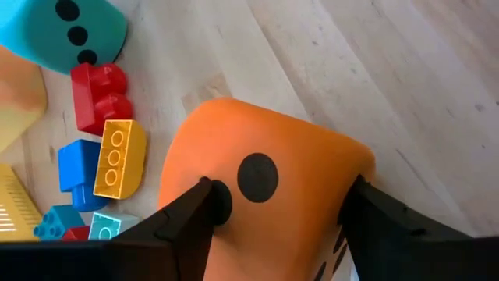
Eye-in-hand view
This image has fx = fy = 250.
To reach the orange dotted die, the yellow brick at column 122, row 157 would have to move horizontally in the image, toward the right.
Relative to the yellow brick at column 122, row 157, the orange dotted die in camera depth is closer.
